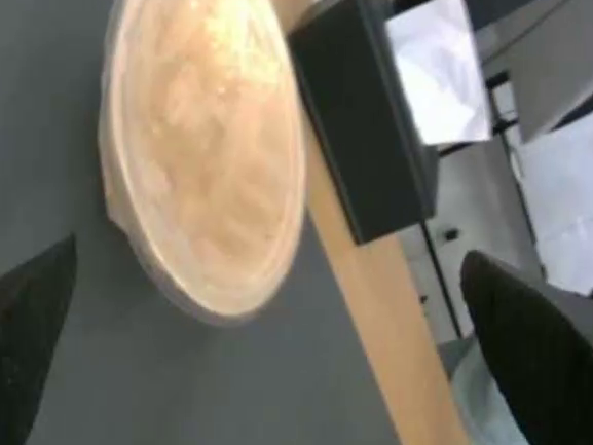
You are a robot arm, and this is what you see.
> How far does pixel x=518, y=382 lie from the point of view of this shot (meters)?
The depth is 0.112m.
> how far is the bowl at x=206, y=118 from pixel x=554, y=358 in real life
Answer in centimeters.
Best guess: 25.8cm.
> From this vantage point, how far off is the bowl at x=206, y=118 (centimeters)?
Approximately 32.6cm.
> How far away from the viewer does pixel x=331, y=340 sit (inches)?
Approximately 18.8in.
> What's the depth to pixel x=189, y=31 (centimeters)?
30.5cm, roughly.
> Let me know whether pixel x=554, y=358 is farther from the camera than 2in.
yes
